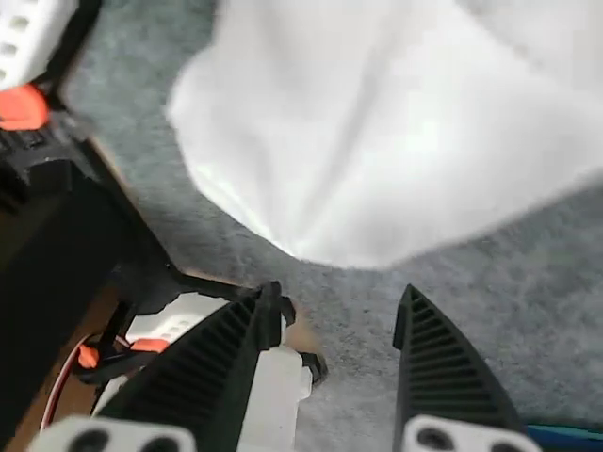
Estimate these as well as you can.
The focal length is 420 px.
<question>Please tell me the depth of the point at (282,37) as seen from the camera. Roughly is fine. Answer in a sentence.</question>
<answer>The point at (282,37) appears at a camera distance of 14 cm.</answer>
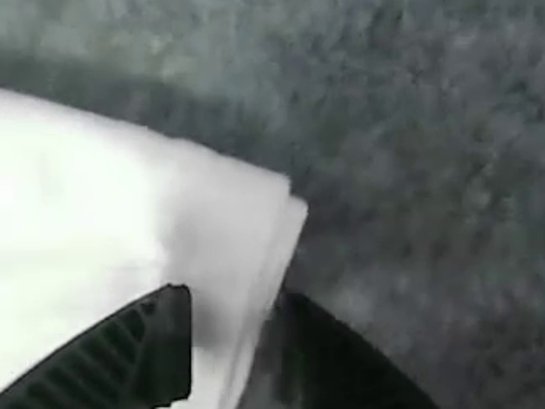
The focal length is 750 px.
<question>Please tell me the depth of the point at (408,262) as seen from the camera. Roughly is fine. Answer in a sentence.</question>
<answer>The point at (408,262) appears at a camera distance of 14 cm.</answer>
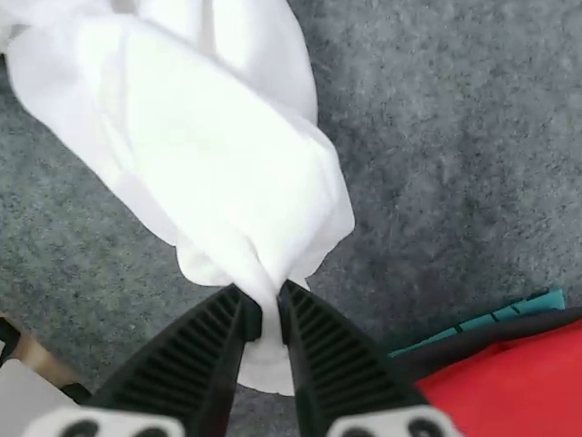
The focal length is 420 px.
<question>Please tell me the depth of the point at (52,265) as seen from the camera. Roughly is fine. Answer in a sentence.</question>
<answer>The point at (52,265) appears at a camera distance of 22 cm.</answer>
